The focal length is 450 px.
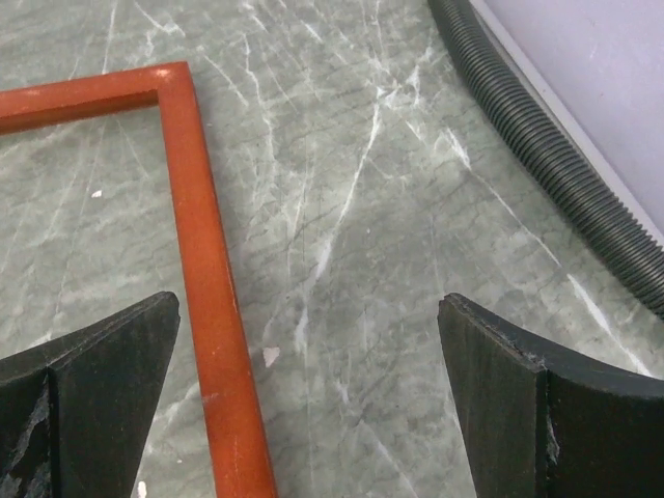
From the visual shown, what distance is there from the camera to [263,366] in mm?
205

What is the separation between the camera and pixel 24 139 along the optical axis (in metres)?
0.260

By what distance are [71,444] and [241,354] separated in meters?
0.109

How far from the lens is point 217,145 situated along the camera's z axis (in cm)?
26.3

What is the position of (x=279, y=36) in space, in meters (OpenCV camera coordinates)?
(-0.036, -0.147, 0.309)

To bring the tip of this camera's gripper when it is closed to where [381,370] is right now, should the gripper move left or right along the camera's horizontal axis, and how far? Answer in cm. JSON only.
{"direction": "right", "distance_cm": 3.0}

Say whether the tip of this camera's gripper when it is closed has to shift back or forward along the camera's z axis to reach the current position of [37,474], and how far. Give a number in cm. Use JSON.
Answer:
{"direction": "back", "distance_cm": 7.2}

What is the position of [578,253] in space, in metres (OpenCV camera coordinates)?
(0.130, 0.002, 0.237)

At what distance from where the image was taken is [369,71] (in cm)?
29.6

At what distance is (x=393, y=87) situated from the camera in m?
0.289

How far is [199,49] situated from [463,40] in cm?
17.3

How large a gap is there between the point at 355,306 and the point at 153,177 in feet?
0.441

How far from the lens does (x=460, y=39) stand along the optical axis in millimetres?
284

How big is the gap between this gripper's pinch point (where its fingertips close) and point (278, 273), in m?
0.080

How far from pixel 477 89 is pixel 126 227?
21.7cm

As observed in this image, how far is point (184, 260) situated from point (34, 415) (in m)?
0.141

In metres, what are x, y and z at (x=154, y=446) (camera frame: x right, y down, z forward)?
(-0.075, 0.083, 0.187)

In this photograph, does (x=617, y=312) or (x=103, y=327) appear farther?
(x=617, y=312)

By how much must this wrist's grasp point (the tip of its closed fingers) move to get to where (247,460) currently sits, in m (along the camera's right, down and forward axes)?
(-0.025, 0.064, 0.025)

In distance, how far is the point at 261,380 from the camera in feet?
0.664

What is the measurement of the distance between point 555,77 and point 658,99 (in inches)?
3.08

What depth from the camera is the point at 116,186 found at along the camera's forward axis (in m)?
0.247

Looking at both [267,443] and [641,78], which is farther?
[641,78]

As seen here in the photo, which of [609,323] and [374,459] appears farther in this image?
[609,323]

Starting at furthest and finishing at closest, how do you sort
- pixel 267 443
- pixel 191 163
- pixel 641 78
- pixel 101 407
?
pixel 641 78 > pixel 191 163 > pixel 267 443 > pixel 101 407

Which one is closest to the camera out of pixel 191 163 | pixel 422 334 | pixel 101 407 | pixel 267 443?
pixel 101 407

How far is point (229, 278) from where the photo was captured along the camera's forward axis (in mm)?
212
